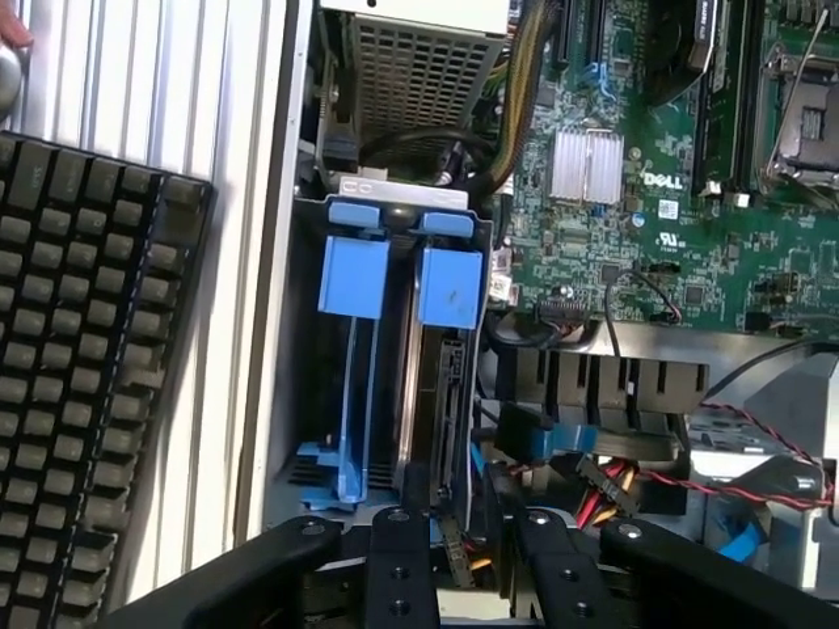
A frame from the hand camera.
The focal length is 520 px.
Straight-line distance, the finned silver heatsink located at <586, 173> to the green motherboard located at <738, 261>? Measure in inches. 4.8 in
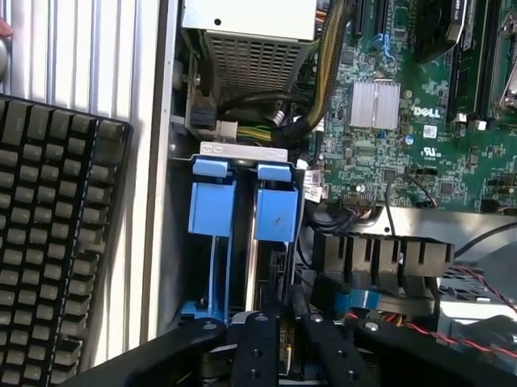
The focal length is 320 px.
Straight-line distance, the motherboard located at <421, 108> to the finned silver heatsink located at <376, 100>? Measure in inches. 1.9 in
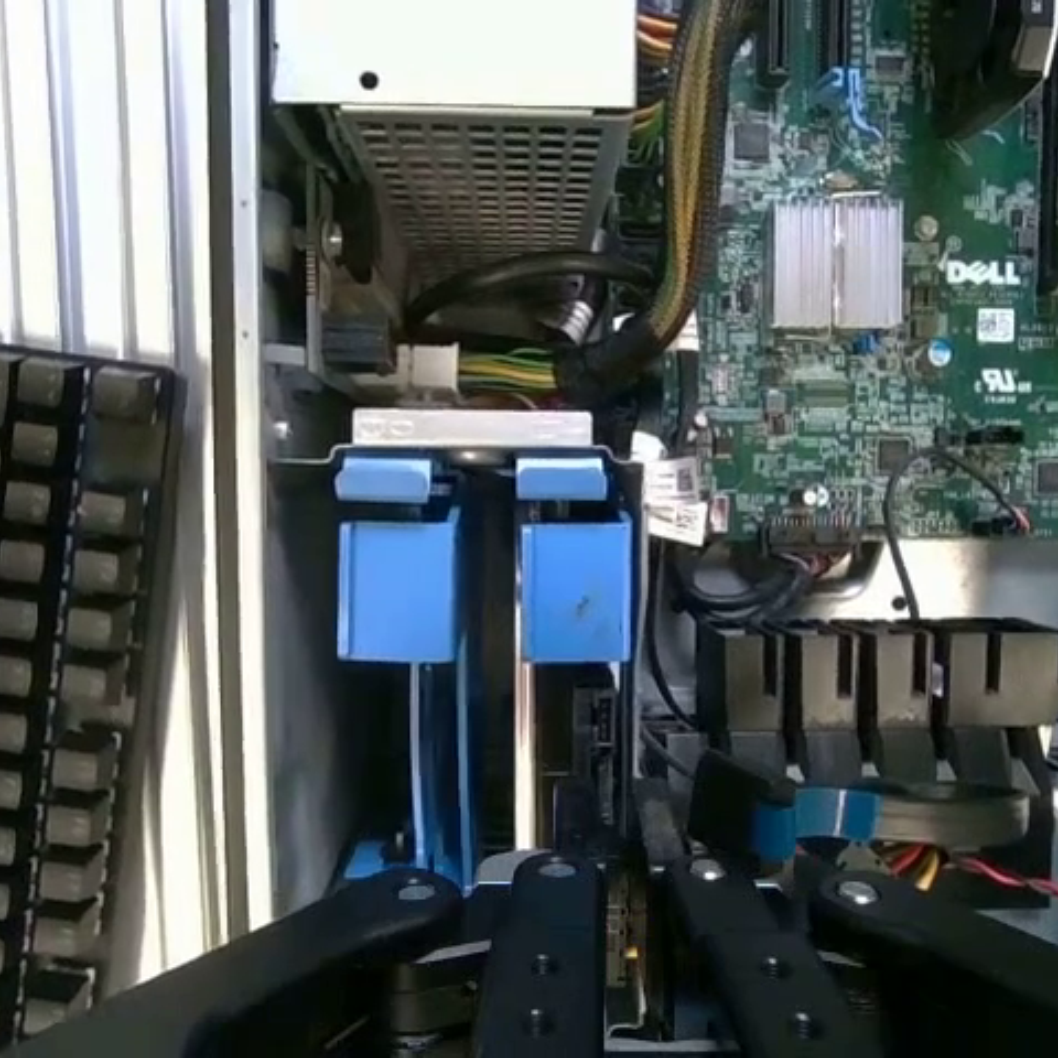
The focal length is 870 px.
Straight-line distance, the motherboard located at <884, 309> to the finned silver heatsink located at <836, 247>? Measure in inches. 1.0 in
